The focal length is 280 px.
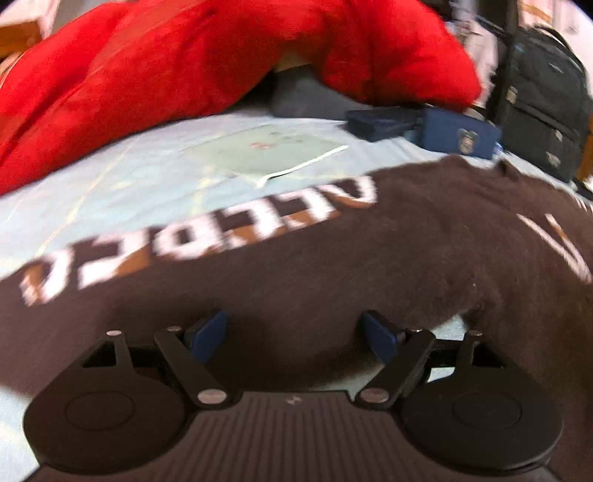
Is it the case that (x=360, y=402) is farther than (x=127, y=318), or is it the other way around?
(x=127, y=318)

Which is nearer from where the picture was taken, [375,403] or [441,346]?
[375,403]

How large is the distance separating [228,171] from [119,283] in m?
0.193

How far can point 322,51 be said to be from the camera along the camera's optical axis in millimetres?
390

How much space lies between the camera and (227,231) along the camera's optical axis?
0.197 meters

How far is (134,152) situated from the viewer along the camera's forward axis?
0.355 m

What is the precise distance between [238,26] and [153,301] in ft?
1.293

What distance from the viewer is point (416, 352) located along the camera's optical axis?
0.273ft

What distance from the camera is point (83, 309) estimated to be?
0.133m

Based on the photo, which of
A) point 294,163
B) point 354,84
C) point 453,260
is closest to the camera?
point 453,260

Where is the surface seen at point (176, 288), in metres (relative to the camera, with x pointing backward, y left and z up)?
(-0.154, 0.070, -0.022)

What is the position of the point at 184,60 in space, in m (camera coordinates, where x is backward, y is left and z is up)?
(-0.346, 0.178, 0.310)

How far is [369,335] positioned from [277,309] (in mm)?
50

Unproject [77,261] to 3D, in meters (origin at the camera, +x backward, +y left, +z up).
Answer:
(-0.162, 0.163, -0.008)

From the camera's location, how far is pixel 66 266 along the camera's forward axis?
0.513ft

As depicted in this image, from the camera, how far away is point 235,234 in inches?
7.67

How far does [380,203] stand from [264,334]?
0.515 ft

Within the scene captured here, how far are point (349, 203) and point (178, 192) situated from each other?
0.172 metres

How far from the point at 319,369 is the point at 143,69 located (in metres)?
0.445

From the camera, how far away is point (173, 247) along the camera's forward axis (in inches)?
7.14

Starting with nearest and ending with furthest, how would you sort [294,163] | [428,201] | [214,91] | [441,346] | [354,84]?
[441,346] → [428,201] → [294,163] → [214,91] → [354,84]

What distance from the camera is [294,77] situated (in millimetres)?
478
